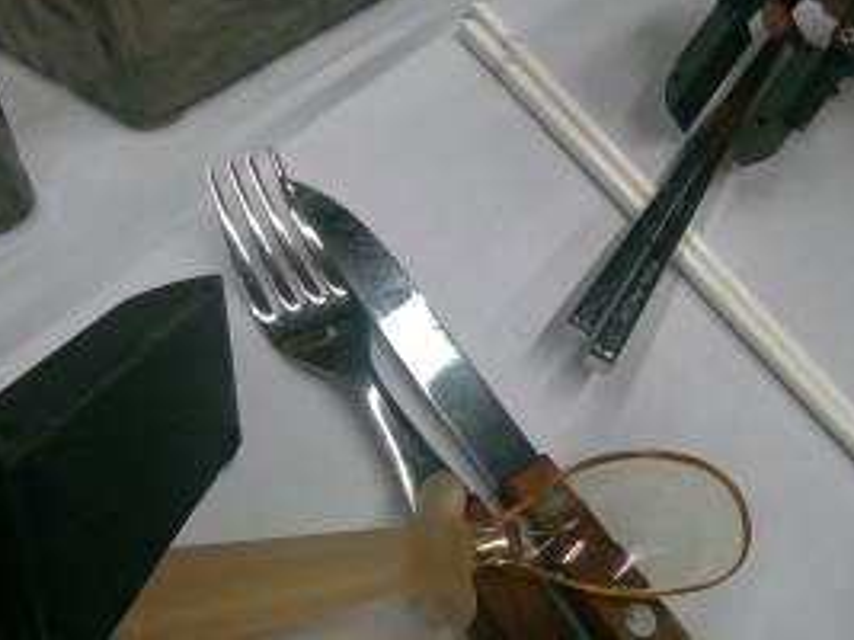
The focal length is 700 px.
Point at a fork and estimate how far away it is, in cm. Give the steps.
Location: (308, 312)
Edges: (283, 350), (359, 309)
Size in pixels = sqrt((359 - 283)^2 + (350 - 309)^2) = 86 px
Real size: about 2.1 cm
Depth = focal length * real size / size in pixels = 700 * 2.1 / 86 = 17.1 cm
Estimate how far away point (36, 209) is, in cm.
18.4
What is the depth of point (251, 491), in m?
0.143
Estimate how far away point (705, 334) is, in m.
0.193
